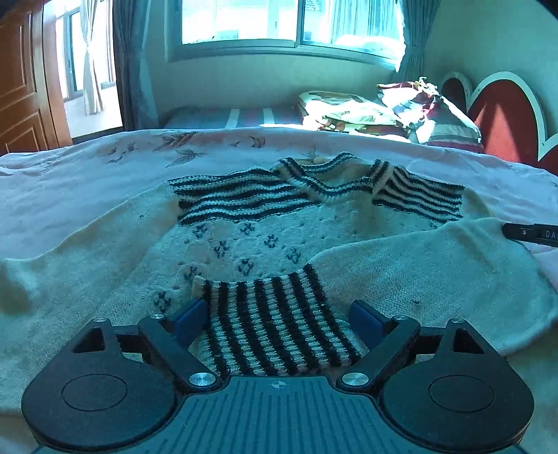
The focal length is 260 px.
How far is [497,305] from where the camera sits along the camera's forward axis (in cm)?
14.9

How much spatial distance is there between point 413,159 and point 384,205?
6.99 inches

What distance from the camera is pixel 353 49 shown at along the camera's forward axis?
1.46m

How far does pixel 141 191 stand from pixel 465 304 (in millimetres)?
315

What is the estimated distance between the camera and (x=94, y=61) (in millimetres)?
2139

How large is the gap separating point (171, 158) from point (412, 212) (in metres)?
0.29

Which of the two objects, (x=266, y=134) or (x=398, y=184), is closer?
(x=398, y=184)

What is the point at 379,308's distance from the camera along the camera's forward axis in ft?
0.49

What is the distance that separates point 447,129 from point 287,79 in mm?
1068

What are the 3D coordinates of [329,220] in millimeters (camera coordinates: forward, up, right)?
(215, 17, 41)

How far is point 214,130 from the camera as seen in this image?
0.35m

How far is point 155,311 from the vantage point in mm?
140

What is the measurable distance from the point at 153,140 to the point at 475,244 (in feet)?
1.38

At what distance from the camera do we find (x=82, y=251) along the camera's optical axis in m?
0.17

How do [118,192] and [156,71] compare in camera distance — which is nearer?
[118,192]

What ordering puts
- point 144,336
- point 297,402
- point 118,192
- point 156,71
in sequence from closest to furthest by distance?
point 297,402
point 144,336
point 118,192
point 156,71

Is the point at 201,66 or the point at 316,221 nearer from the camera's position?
the point at 316,221

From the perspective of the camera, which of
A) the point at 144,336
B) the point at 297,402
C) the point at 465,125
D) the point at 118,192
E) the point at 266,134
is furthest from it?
the point at 465,125

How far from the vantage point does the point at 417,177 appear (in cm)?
28.2

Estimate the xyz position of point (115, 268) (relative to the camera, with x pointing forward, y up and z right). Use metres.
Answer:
(0.162, -0.020, -0.119)

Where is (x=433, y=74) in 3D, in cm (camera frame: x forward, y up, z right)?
(141.9, 126.8, 116.8)

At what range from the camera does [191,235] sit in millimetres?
190

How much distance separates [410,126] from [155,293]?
4.577 feet
